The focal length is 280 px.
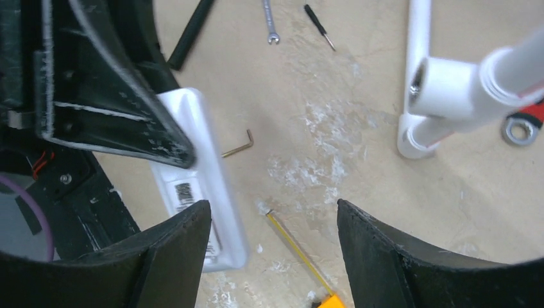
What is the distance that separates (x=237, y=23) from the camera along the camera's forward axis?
399 millimetres

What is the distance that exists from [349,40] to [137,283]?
376 mm

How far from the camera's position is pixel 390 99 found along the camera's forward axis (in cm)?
34.2

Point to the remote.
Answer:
[203,196]

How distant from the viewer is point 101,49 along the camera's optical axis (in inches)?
5.62

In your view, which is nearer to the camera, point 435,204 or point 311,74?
point 435,204

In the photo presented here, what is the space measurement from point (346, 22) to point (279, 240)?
29.9 centimetres

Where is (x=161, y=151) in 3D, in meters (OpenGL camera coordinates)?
(-0.069, 0.004, -0.166)

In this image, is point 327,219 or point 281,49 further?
point 281,49

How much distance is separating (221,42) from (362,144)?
24.3cm

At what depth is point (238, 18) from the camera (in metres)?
0.40

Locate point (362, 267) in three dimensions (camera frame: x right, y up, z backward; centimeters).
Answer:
(3.2, -4.1, -10.4)

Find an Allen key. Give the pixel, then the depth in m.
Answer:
(244,147), 0.354 m

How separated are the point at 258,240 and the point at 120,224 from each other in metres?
0.18

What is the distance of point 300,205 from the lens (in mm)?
331

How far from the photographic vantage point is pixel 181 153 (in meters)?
0.17

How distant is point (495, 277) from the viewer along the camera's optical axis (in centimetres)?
4.3

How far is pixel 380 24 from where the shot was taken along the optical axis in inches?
14.41

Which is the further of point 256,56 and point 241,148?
point 256,56
